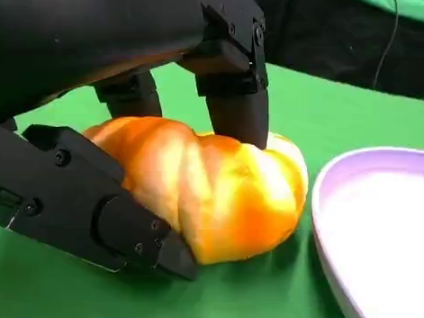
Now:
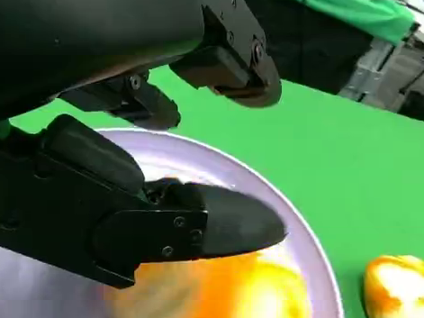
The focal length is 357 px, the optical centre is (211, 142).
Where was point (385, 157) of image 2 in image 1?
out of view
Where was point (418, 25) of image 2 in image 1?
out of view
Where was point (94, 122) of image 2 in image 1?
[344, 146]
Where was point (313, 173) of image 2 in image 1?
out of view
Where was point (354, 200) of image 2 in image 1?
out of view
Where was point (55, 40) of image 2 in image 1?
on the gripper
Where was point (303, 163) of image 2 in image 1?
out of view
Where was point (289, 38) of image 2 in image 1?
out of view
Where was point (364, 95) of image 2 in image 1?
out of view
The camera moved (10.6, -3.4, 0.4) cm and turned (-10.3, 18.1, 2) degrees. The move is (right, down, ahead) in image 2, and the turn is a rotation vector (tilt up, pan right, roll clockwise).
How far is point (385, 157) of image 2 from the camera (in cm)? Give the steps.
Same point in image 1: out of view, so can't triangulate
Estimated depth ≈ 39.3 cm
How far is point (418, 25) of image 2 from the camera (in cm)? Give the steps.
Same point in image 1: out of view, so can't triangulate
Estimated depth ≈ 79.3 cm
